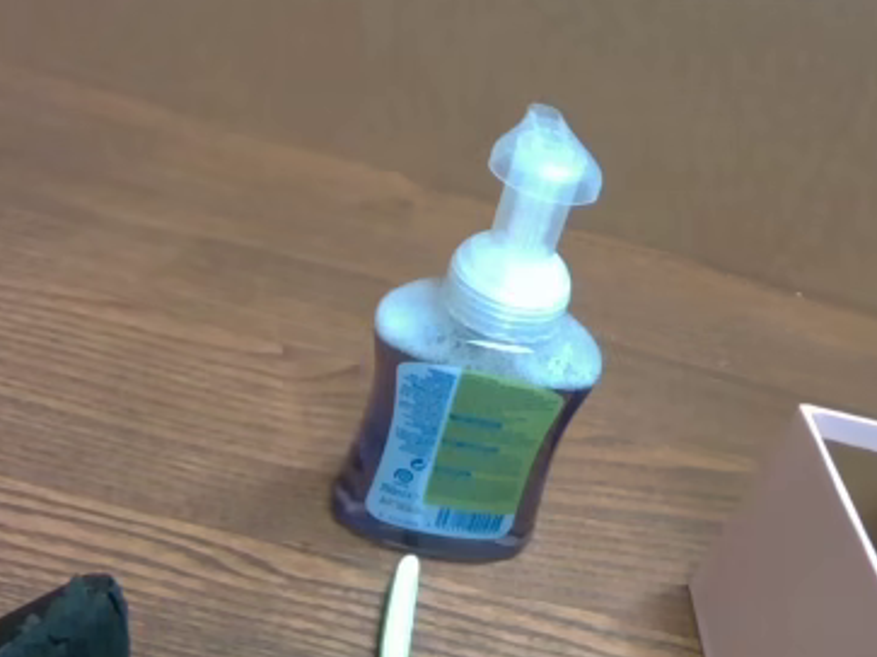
Judging by the image, which way, down or up, should the green toothbrush at x=404, y=585 go to reach the bottle at x=484, y=349?
[A] up
[B] down
[A] up
Is 6cm forward too short, in the sense that the gripper's fingertips would stop short of the green toothbrush at x=404, y=585?
[A] No
[B] Yes
[B] Yes
what side of the bottle at x=484, y=349 is the gripper on, horizontally speaking, in this image?
[A] right
[B] left
[A] right
Should the green toothbrush at x=404, y=585 go left or right, in this view, to end up in line with the gripper?
[A] left
[B] right
[B] right
